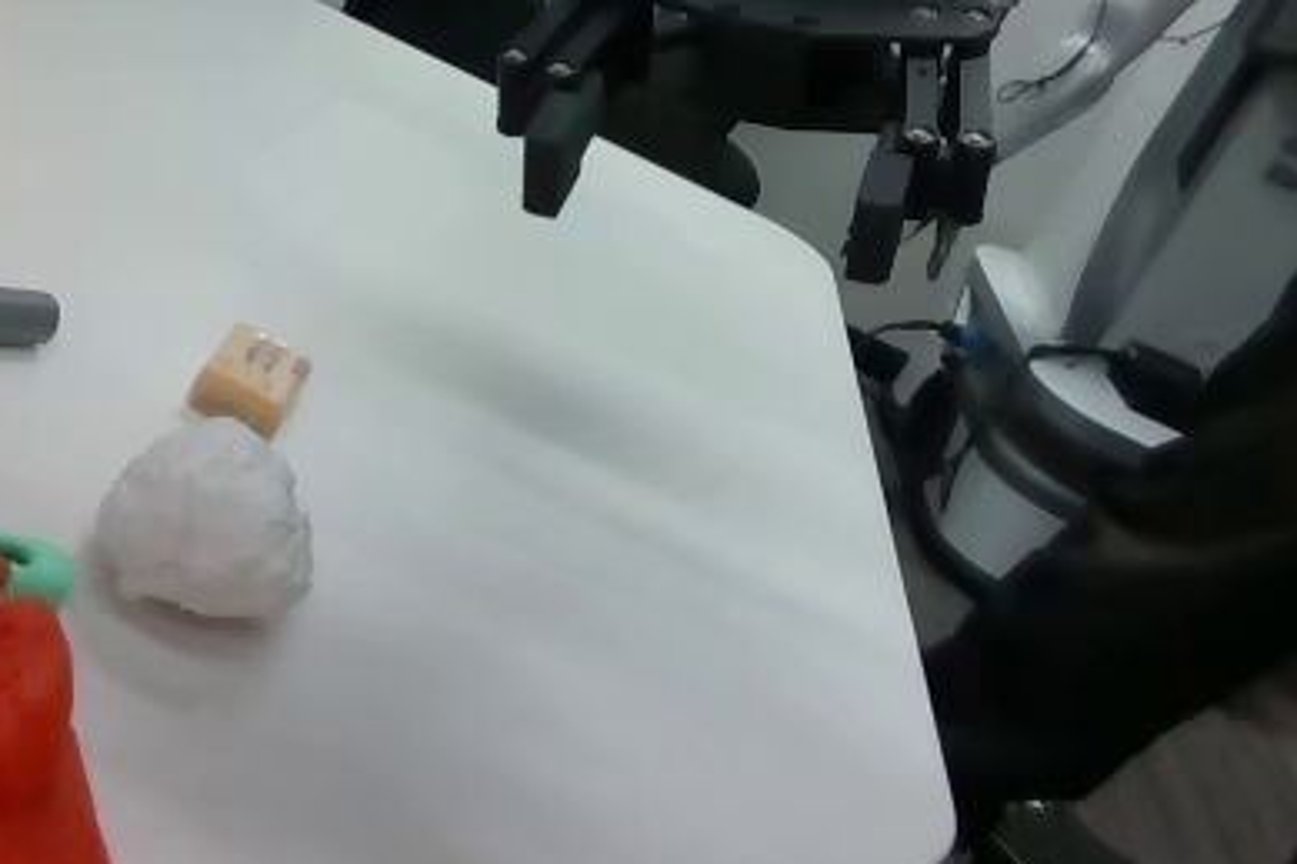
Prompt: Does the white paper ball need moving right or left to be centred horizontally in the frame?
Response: right

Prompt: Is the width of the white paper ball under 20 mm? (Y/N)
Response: N

